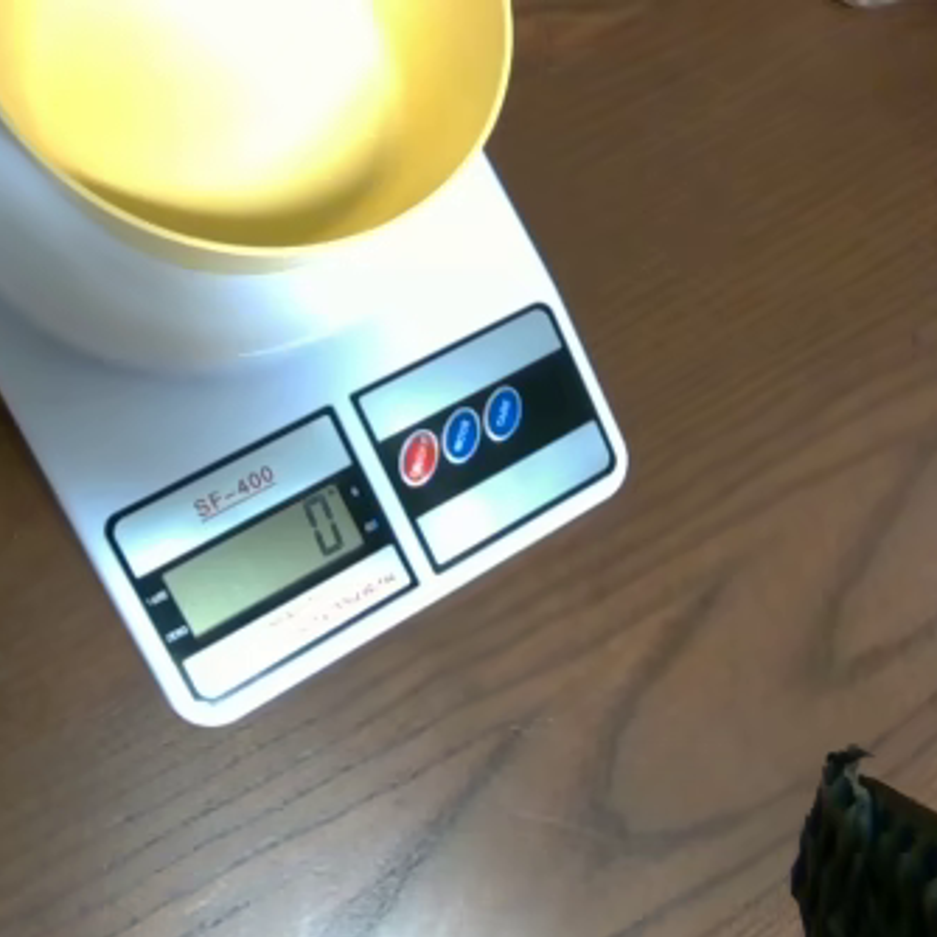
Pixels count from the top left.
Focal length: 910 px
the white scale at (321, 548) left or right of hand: left
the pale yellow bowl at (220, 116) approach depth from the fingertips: 17.2cm
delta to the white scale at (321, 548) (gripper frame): 1.6cm left, 4.6cm down and 14.3cm forward
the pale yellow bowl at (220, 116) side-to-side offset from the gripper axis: 3.9cm left
